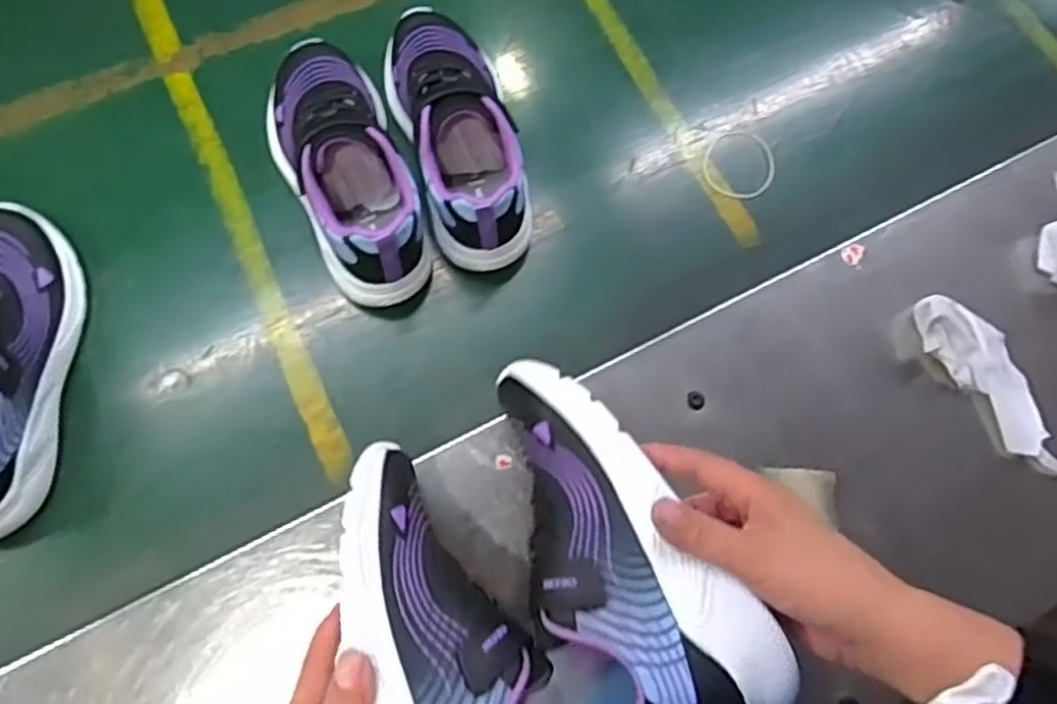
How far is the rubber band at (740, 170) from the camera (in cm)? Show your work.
Edges: (702, 165), (776, 165)
True span ≈ 6.1 cm
Span in the image = 776 − 702 = 74 px
Focal length ≈ 760 px
Distance = focal length × true span / span in the image = 760 × 6.1 / 74 = 62.6 cm
